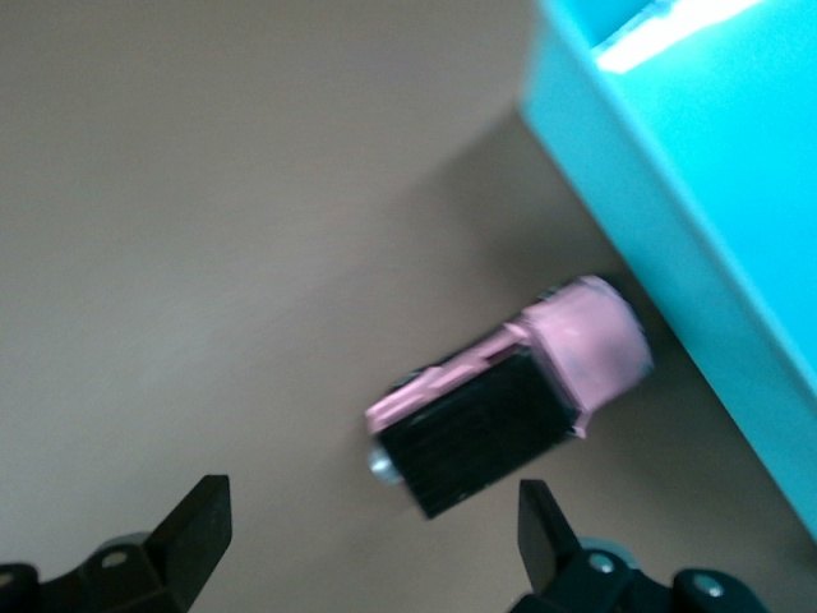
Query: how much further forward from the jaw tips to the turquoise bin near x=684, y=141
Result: Around 3.3 inches to go.
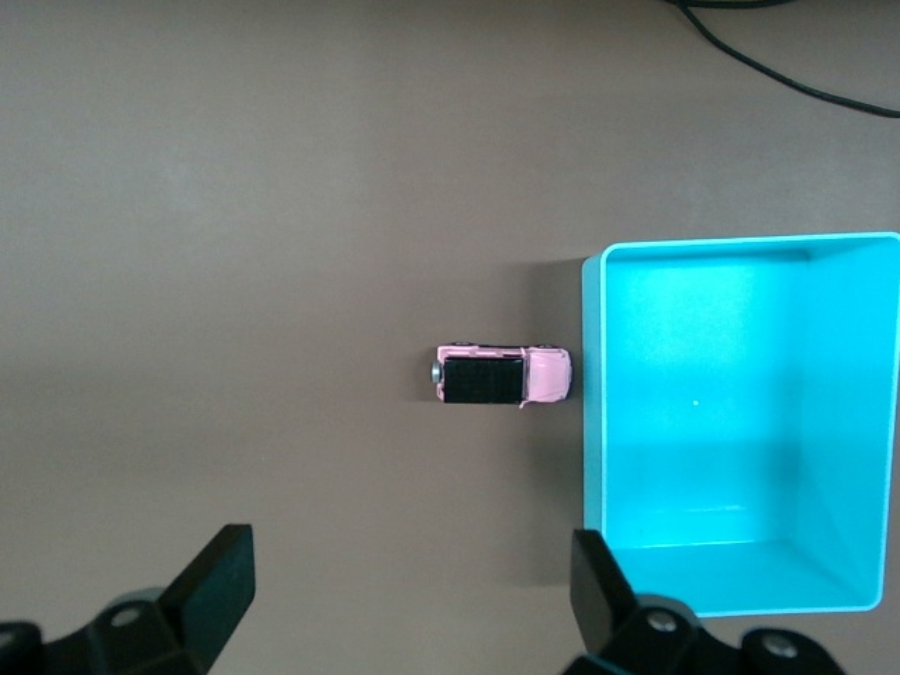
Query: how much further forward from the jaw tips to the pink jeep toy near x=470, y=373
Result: Around 12.7 inches to go.
